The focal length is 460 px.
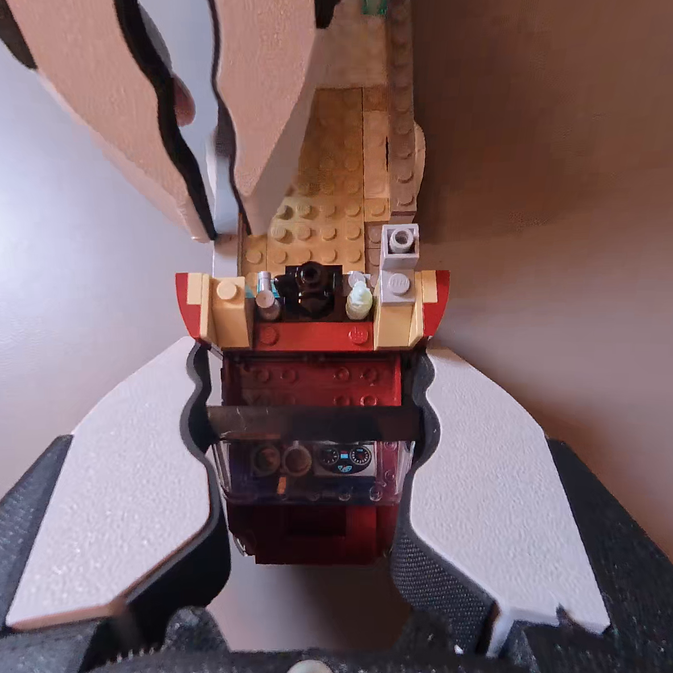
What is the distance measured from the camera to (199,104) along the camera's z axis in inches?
7.36

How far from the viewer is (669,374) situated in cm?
16.7

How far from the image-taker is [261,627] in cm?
14.3

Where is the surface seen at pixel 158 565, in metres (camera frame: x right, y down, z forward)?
(-0.026, 0.034, 0.062)

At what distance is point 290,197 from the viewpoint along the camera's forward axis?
0.157 meters

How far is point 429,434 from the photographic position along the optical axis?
0.097 m

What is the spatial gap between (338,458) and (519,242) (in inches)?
4.37

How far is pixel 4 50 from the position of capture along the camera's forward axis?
0.624 ft

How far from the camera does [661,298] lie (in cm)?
17.3

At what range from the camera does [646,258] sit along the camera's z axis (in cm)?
17.7

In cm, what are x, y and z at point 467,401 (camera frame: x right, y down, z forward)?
(2.8, 1.5, 10.1)

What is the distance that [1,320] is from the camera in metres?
0.164

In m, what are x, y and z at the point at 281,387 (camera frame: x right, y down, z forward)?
(-0.016, 0.016, 0.128)

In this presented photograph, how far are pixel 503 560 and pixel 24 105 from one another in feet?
0.745
